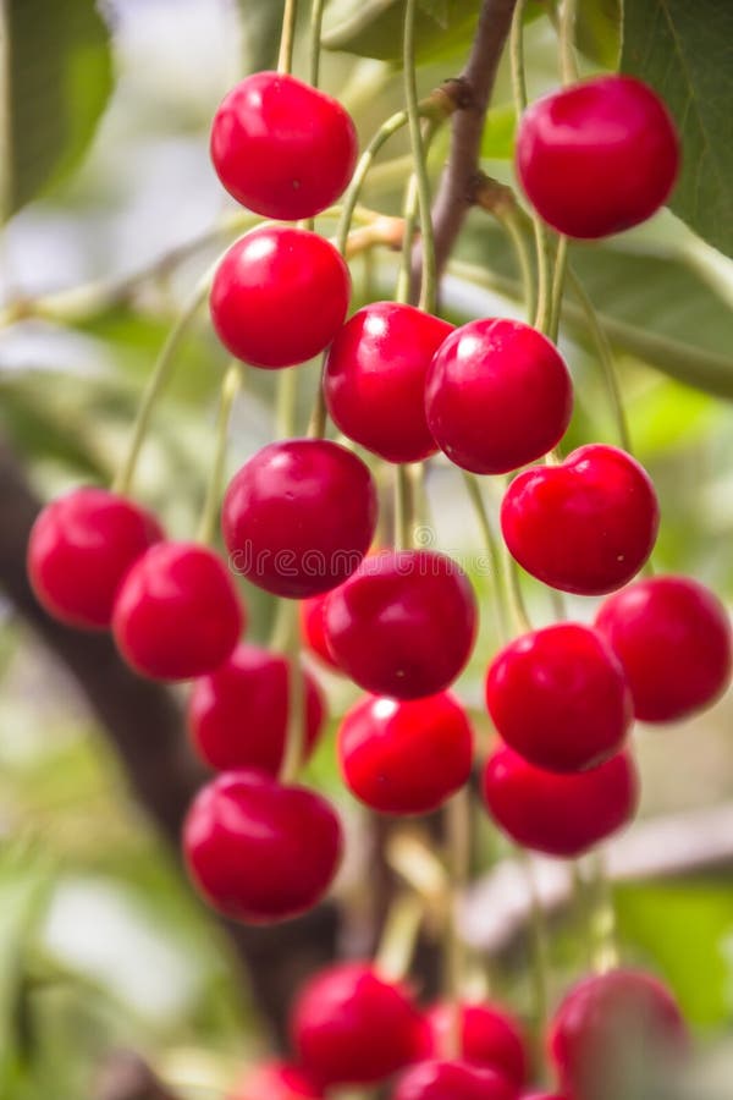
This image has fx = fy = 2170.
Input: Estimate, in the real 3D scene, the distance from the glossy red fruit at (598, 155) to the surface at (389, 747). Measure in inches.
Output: ~3.8 inches
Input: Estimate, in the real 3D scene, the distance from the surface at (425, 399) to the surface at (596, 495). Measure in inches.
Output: ~1.0 inches
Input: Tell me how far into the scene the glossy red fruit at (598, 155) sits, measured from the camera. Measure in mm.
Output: Around 249 millimetres.
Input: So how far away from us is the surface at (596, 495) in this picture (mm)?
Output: The camera is 270 millimetres from the surface at (596, 495).
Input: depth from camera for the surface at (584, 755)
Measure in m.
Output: Somewhere near 0.287 metres.
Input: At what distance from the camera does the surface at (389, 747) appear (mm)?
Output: I'd estimate 306 millimetres.
